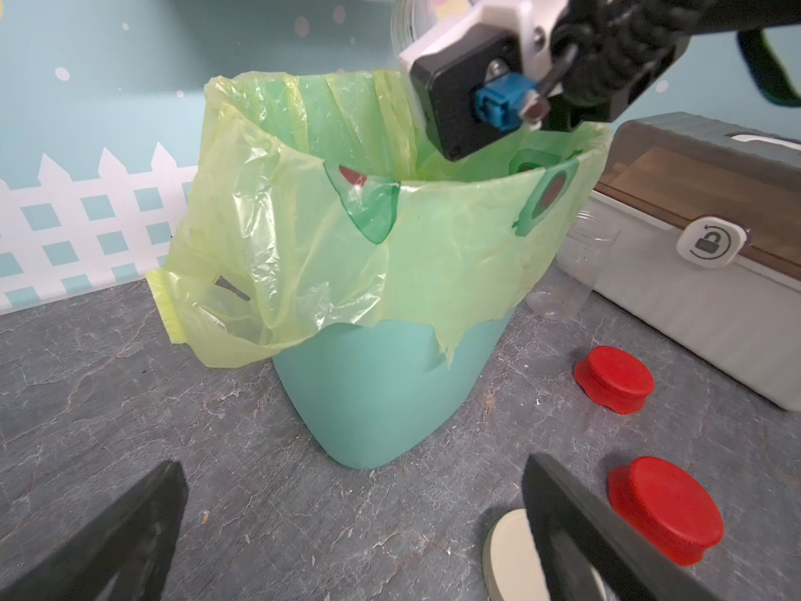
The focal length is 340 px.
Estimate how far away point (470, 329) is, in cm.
20.0
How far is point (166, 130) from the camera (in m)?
0.44
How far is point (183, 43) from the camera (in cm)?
40.2
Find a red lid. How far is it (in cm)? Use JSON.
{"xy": [658, 497], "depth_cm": 27.3}
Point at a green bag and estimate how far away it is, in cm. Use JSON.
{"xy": [344, 226], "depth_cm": 12.9}
